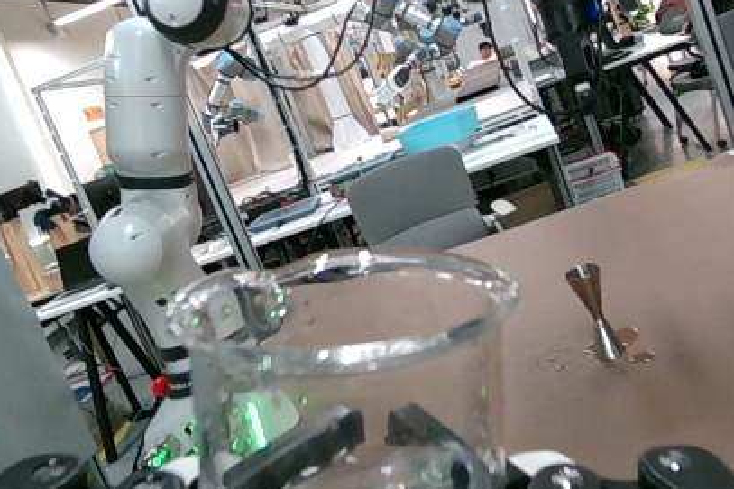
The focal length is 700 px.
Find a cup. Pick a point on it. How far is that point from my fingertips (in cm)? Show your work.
Where the fingertips would meet: at (381, 412), depth ~ 16.4 cm
Cup: at (345, 367), depth ~ 9.1 cm
Forward = object depth - fingertip depth = 9.1 - 16.4 = -7.3 cm
Right of the fingertips ~ 0.0 cm
Down from the fingertips ~ -3.3 cm
Straight-line distance = sqrt(forward**2 + right**2 + down**2) = sqrt((-7.3)**2 + 0.0**2 + (-3.3)**2) = 8.0 cm
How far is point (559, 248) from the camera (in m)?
1.36
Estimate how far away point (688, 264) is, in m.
1.08
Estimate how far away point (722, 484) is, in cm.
9.4
